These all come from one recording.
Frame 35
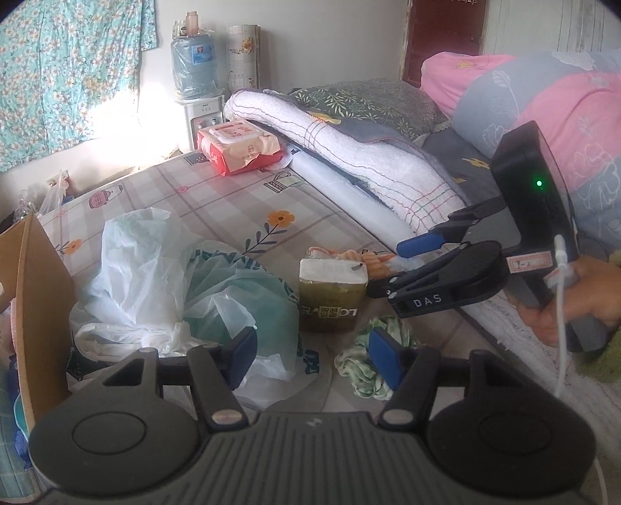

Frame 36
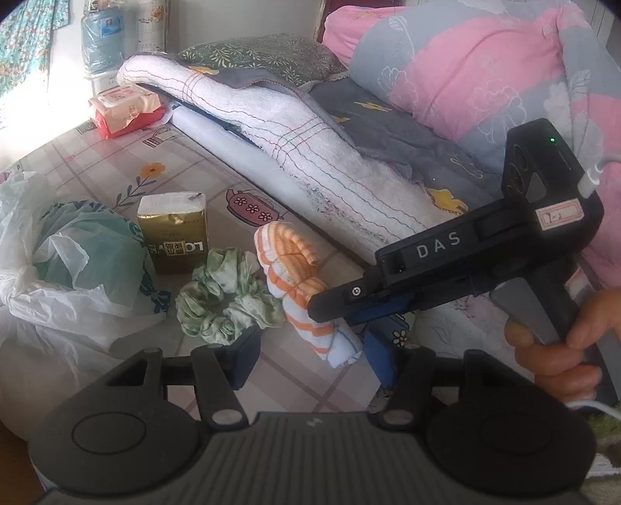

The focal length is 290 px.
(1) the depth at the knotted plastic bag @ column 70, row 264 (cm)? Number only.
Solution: 14.0
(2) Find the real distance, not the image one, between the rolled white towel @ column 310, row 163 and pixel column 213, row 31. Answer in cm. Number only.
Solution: 207.8
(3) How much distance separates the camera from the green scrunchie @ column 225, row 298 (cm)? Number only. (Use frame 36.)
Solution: 21.7
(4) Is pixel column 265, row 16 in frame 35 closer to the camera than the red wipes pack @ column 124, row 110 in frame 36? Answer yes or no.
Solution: no
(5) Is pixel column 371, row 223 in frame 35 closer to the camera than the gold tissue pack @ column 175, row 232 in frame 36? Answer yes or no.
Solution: no
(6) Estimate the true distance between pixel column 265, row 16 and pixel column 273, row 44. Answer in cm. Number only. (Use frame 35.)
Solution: 22.1
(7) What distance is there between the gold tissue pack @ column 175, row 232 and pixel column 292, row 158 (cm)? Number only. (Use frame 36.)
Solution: 16.9
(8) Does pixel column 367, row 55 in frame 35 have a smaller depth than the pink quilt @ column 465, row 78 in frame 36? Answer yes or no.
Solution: no
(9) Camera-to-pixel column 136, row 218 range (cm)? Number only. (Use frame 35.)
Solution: 21.8
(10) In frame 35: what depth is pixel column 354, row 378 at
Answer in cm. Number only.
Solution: 21.6
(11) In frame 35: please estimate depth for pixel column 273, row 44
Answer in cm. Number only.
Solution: 155.5
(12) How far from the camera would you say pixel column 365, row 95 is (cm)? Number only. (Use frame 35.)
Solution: 55.0
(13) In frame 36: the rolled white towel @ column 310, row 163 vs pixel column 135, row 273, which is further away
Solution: rolled white towel @ column 310, row 163
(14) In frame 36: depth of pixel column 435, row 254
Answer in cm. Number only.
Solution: 11.9
